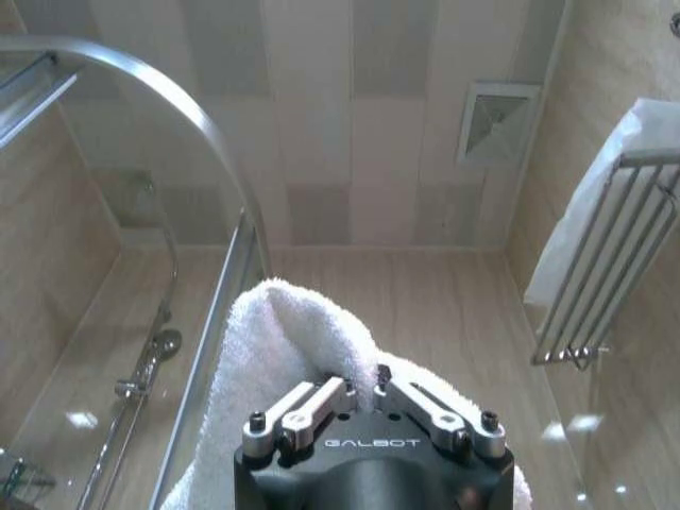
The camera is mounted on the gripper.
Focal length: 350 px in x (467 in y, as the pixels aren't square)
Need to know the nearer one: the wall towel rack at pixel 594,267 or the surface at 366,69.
wall towel rack at pixel 594,267
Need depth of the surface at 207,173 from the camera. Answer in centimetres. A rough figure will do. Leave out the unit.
150
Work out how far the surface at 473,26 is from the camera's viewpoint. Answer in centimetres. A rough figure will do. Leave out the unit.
118
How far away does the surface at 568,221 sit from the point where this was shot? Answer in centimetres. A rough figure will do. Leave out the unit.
79
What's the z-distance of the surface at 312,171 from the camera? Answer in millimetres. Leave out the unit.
1493
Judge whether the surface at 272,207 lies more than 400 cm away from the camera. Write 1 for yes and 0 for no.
0
